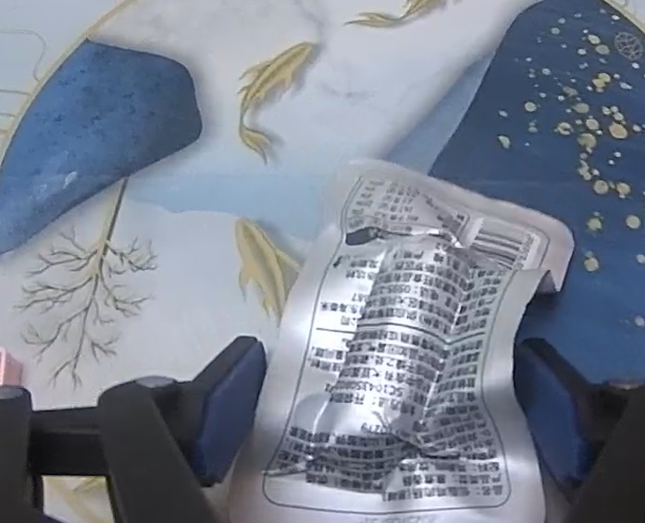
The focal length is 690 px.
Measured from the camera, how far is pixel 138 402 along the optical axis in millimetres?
94

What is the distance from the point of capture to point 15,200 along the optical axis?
0.21 m

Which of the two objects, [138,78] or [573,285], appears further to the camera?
[138,78]

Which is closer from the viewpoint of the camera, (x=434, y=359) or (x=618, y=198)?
(x=434, y=359)

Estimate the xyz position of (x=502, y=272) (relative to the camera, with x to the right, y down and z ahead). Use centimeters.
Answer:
(4.1, 0.3, 15.3)

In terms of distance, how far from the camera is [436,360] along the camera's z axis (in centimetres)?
14.5

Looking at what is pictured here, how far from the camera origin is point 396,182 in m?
0.17

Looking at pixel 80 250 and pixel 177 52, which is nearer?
pixel 80 250

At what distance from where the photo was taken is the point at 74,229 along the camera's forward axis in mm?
205

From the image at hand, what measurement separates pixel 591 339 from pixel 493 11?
0.416 ft

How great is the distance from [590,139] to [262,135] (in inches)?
4.12

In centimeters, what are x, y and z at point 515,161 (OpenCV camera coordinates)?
(5.9, -3.0, 20.3)

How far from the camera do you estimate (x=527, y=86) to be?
21.6 centimetres

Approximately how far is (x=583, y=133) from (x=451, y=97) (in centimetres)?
4.5

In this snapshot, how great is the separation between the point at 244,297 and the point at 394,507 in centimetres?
7.8

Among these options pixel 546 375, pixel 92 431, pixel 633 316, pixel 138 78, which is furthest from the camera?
pixel 138 78

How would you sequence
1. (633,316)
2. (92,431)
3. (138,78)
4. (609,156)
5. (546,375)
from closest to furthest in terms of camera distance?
(92,431) → (546,375) → (633,316) → (609,156) → (138,78)

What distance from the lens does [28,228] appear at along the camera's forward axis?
0.676ft

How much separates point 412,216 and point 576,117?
84mm

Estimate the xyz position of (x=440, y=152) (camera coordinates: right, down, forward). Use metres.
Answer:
(0.036, -0.033, 0.207)

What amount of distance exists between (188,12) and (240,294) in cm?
11.8

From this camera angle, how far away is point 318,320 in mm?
156

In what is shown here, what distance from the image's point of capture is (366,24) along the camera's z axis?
0.769ft
